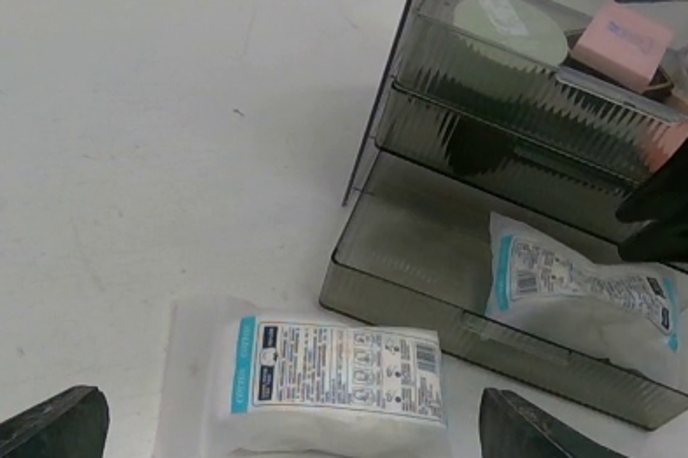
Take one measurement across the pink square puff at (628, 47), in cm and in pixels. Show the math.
Real size ≈ 5.2 cm
Opposite edges: (587, 25), (659, 64)
Apparent size = sqrt((659 - 587)^2 + (64 - 25)^2) = 82 px
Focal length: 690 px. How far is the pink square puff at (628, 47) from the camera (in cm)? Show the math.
Distance = focal length * real size / apparent size = 690 * 5.2 / 82 = 43.8 cm
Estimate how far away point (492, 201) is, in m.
0.484
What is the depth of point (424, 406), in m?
0.384
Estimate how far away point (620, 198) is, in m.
0.432
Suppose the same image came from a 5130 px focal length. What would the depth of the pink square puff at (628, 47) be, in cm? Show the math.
Distance = focal length * real size / apparent size = 5130 * 5.2 / 82 = 325.3 cm
